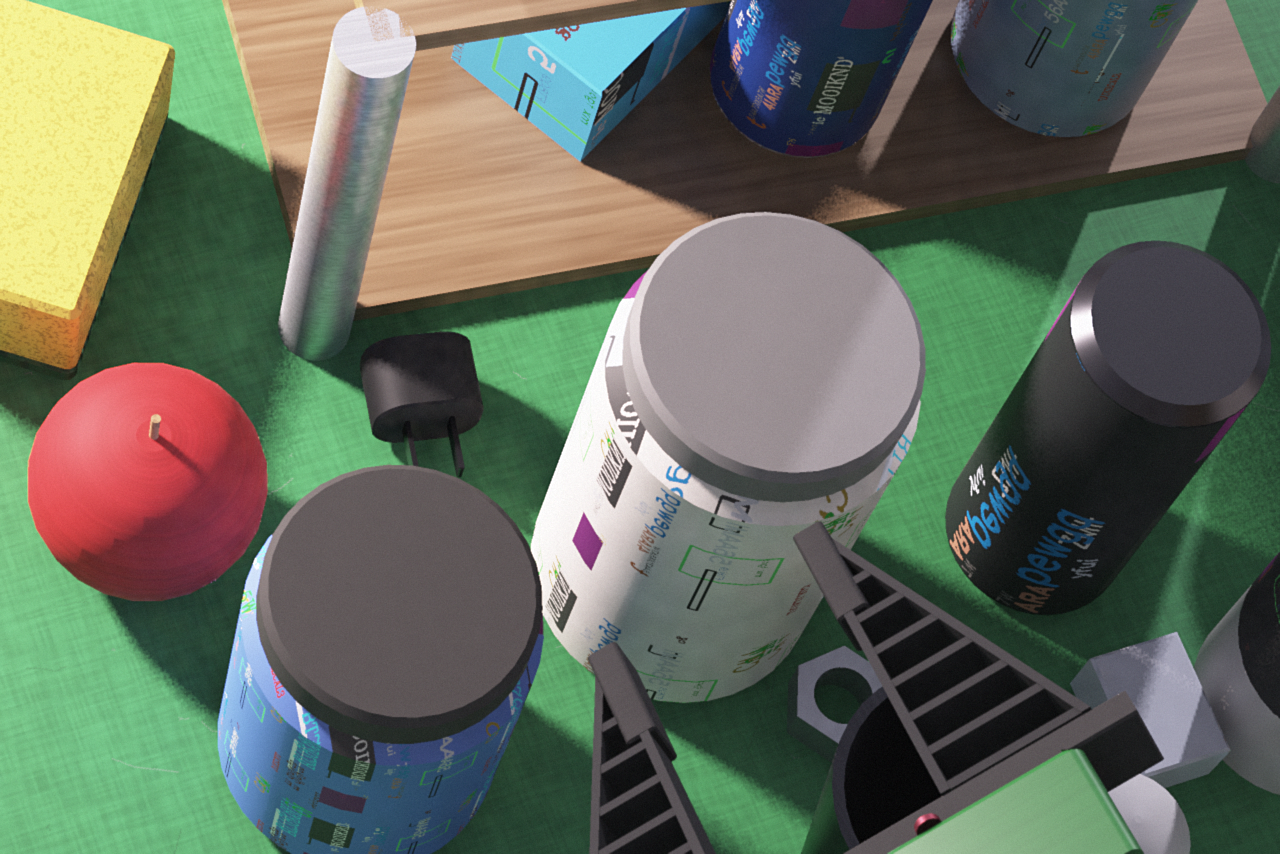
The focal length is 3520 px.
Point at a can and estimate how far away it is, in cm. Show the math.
Location: (1107, 425)
Edges: (1021, 376), (1189, 481)
Span in the image = √((1189 − 1021)² + (481 − 376)²) = 198 px
Actual span ≈ 5.2 cm
Distance = focal length × actual span ÷ span in the image = 3520 × 5.2 ÷ 198 = 92.4 cm
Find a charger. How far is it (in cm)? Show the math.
Location: (422, 390)
Edges: (369, 417), (480, 397)
Span in the image = √((480 − 369)² + (417 − 397)²) = 113 px
Actual span ≈ 3.1 cm
Distance = focal length × actual span ÷ span in the image = 3520 × 3.1 ÷ 113 = 96.6 cm
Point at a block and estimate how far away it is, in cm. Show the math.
Location: (1160, 704)
Edges: (1119, 649), (1180, 782)
Span in the image = √((1180 − 1119)² + (782 − 649)²) = 146 px
Actual span ≈ 4.0 cm
Distance = focal length × actual span ÷ span in the image = 3520 × 4.0 ÷ 146 = 96.4 cm
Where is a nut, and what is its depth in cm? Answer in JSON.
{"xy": [805, 707], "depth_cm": 96.2}
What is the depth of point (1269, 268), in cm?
106.5
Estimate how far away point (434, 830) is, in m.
0.91
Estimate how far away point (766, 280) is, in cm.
86.2
